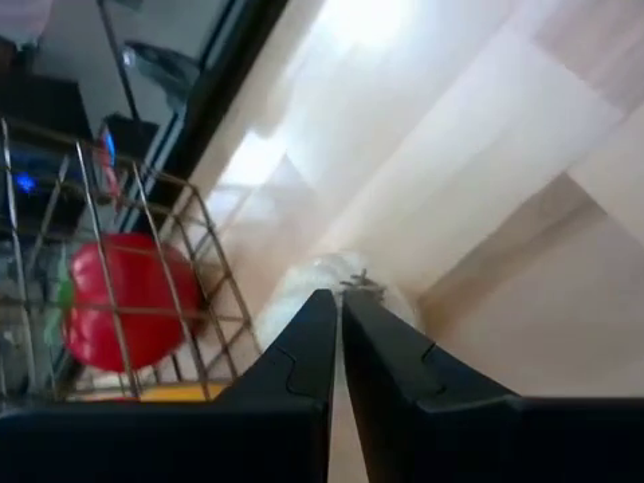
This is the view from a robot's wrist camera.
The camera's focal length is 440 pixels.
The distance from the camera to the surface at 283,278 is 18.7 cm.
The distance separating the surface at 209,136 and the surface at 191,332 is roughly 10.4 cm.
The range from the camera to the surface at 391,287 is 15.0 cm.
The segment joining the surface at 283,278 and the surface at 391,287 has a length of 5.4 cm.
